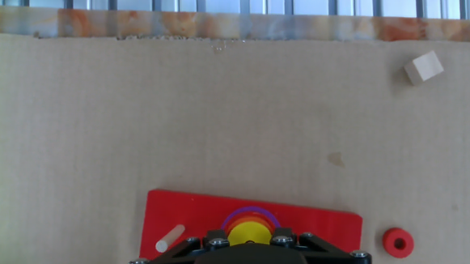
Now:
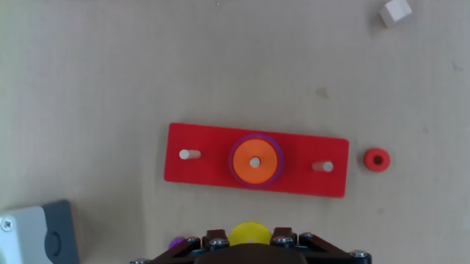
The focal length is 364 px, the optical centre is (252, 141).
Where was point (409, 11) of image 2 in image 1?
[441, 70]
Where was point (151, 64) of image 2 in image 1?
[133, 117]
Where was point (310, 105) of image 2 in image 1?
[319, 173]
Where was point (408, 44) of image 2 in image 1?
[437, 105]
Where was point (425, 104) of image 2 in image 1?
[455, 177]
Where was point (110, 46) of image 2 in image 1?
[85, 94]
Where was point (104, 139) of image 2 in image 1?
[73, 206]
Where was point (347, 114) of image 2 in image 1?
[363, 185]
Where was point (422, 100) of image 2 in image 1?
[452, 172]
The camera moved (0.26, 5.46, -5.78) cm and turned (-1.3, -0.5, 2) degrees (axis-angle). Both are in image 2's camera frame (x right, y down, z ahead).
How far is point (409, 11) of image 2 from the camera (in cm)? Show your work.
In image 1: (441, 70)
Lens distortion: small
Without the rotation = (441, 70) rotated by (1.3, 0.5, -2) degrees = (443, 54)
Disparity in y = 54 − 11 = 43 px
Pixels from centre = 54 − 141 = -87 px
Depth = (focal length × move down − pixels from centre × move ahead) / disparity = (364 × 5.46 − (-87) × (-5.78)) / 43 = (1987.44 − 502.86) / 43 = 1484.58 / 43 = 34.5 cm
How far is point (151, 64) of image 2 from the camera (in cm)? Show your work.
In image 1: (133, 117)
Lens distortion: small
Without the rotation = (133, 117) rotated by (1.3, 0.5, -2) degrees = (135, 113)
Disparity in y = 113 − 64 = 49 px
Pixels from centre = 113 − 141 = -28 px
Depth = (focal length × move down − pixels from centre × move ahead) / disparity = (364 × 5.46 − (-28) × (-5.78)) / 49 = (1987.44 − 161.84) / 49 = 1825.6 / 49 = 37.3 cm
